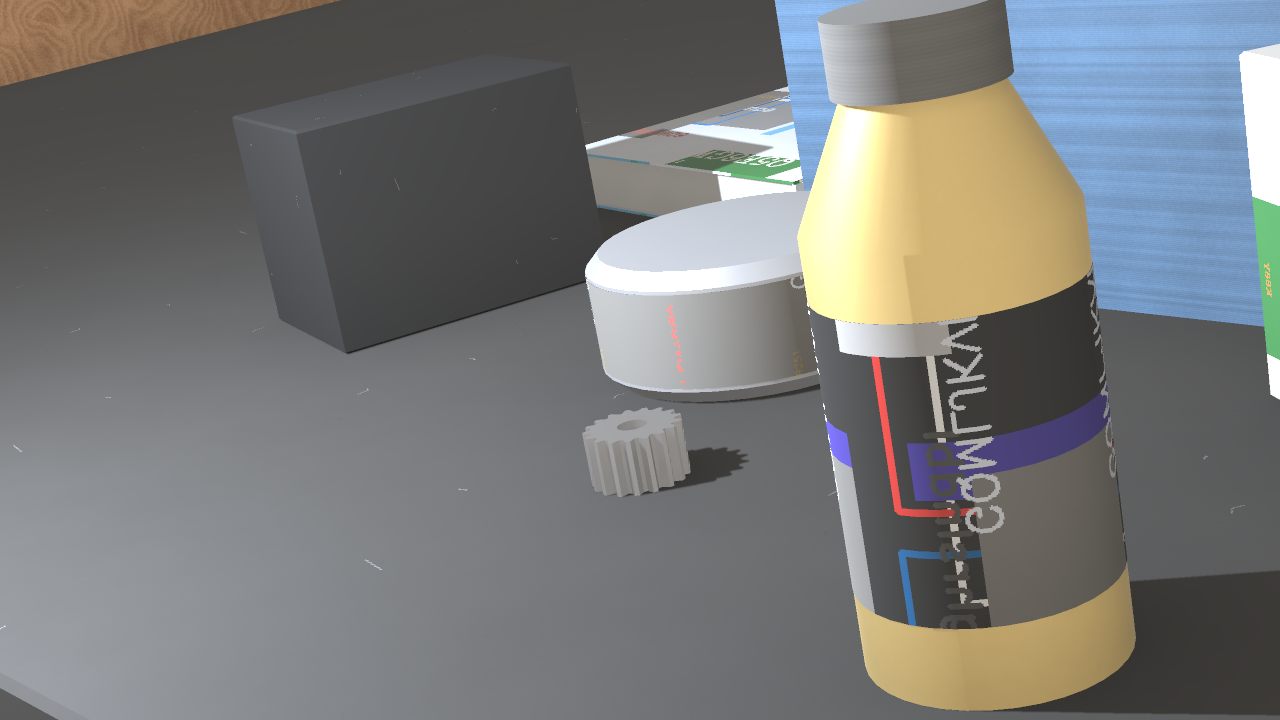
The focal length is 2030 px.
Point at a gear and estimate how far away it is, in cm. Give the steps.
Position in the image: (636, 451)
Edges: (588, 461), (685, 442)
Size in the image = sqrt((685 - 588)^2 + (461 - 442)^2) = 99 px
Real size ≈ 2.3 cm
Distance = focal length * real size / size in the image = 2030 * 2.3 / 99 = 47.2 cm
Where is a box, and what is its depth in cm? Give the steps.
Position in the image: (421, 197)
Edges: (261, 242), (588, 162)
Size in the image = sqrt((588 - 261)^2 + (242 - 162)^2) = 337 px
Real size ≈ 11.1 cm
Distance = focal length * real size / size in the image = 2030 * 11.1 / 337 = 66.9 cm
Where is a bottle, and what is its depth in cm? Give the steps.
Position in the image: (961, 368)
Edges: (818, 369), (1100, 334)
Size in the image = sqrt((1100 - 818)^2 + (369 - 334)^2) = 284 px
Real size ≈ 4.6 cm
Distance = focal length * real size / size in the image = 2030 * 4.6 / 284 = 32.9 cm
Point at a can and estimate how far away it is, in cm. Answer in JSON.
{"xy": [706, 302], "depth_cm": 50.8}
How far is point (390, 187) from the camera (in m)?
0.63
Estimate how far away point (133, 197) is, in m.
0.98
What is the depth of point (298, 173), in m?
0.62
